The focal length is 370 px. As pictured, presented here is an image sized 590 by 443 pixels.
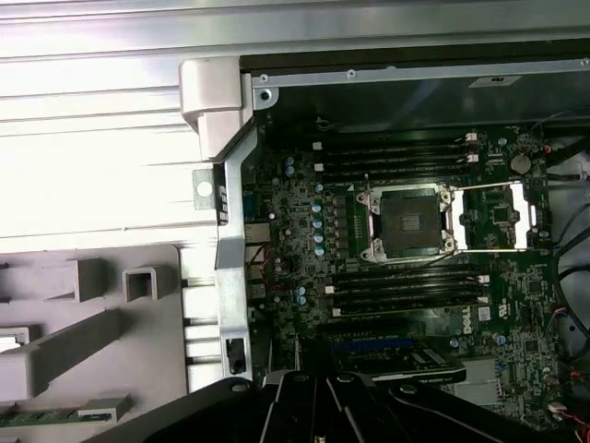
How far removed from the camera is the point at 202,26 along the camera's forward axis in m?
0.371

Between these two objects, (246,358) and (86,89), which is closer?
(246,358)

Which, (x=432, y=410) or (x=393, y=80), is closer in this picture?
(x=432, y=410)

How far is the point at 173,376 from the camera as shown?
1.191 feet

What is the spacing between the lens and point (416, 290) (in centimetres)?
35.5

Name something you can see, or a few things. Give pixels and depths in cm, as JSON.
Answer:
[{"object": "socket", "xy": [411, 218], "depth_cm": 35.6}]

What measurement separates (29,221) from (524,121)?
507 millimetres

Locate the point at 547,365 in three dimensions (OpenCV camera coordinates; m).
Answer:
(0.254, 0.136, 0.361)

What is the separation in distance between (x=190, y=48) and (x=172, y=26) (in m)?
0.029

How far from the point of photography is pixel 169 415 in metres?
0.090

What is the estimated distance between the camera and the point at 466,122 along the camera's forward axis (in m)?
0.352

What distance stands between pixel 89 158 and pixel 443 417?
1.272ft

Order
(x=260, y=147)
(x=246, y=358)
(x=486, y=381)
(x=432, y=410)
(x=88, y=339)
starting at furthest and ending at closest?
(x=486, y=381) > (x=88, y=339) > (x=260, y=147) > (x=246, y=358) > (x=432, y=410)

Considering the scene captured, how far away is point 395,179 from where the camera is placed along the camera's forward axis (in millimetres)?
358

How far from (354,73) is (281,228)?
17.9cm

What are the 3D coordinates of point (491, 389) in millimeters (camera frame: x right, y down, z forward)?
(195, 158, 355)

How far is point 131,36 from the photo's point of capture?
0.370 m

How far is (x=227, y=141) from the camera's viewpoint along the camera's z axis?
0.207 m
